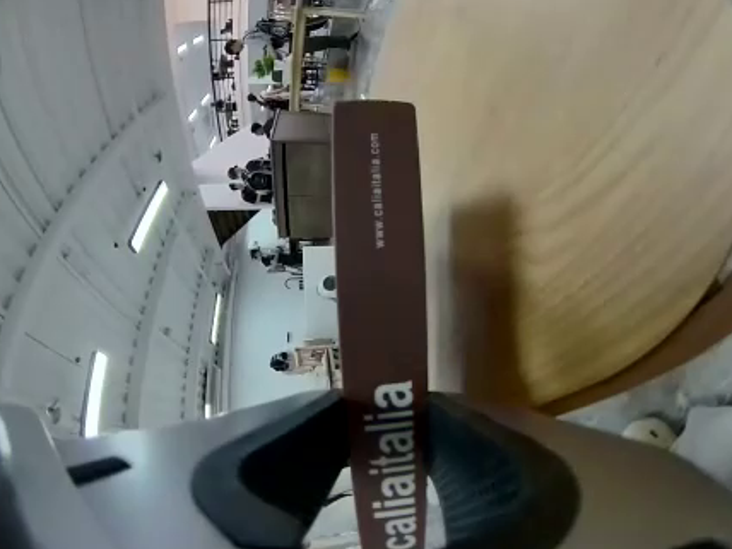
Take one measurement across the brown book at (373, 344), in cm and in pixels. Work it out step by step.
True size ≈ 3.1 cm
Edge pixels: (339, 346), (424, 342)
Size in the image = √((424 − 339)² + (346 − 342)²) = 85 px
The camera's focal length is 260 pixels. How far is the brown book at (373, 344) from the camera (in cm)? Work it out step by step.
Depth = focal length × true size / size in the image = 260 × 3.1 / 85 = 9.5 cm
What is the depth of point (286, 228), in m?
1.540
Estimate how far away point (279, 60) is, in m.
1.739
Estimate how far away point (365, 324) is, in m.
0.089
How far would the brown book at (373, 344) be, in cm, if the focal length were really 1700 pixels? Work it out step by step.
Depth = focal length × true size / size in the image = 1700 × 3.1 / 85 = 62.0 cm
